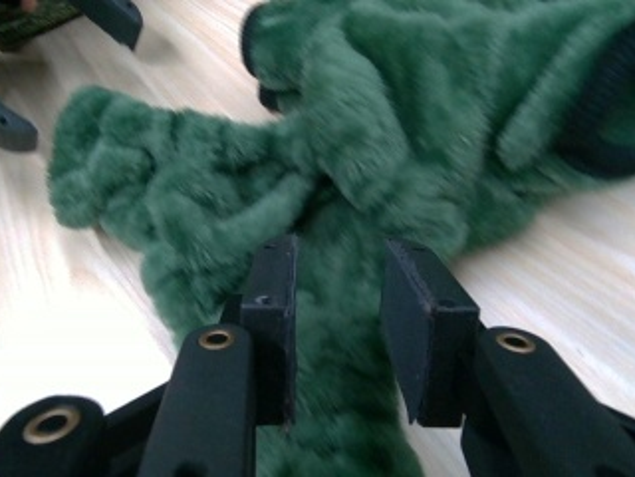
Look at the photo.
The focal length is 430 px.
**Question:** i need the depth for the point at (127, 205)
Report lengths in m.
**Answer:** Its depth is about 0.155 metres.

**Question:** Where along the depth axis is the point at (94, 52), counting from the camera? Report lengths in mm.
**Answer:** Looks like 262 millimetres.

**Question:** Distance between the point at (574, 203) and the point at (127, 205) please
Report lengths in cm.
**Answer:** Around 16.7 centimetres, point to point.

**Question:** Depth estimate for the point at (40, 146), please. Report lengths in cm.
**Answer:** 22.0 centimetres from the camera.

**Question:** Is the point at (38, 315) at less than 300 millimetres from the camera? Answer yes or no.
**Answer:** yes

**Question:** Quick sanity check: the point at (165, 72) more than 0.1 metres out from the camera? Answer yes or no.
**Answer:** yes

